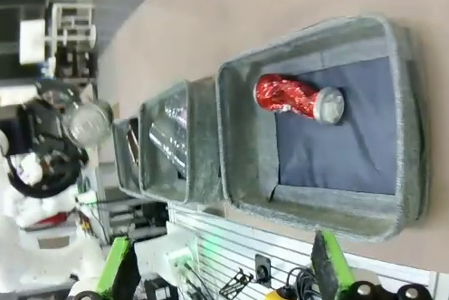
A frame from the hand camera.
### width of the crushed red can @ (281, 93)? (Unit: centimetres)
around 4.1 centimeters

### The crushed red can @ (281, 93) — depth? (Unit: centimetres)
around 43.3 centimeters

